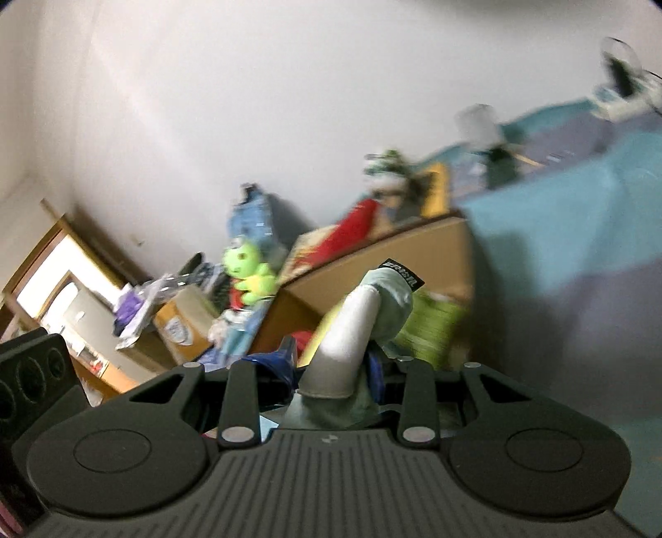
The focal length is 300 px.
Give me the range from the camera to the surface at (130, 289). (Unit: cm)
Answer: 111.0 cm
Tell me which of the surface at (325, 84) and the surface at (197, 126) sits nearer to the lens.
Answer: The surface at (325, 84)
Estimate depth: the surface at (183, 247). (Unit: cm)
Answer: 136.1 cm
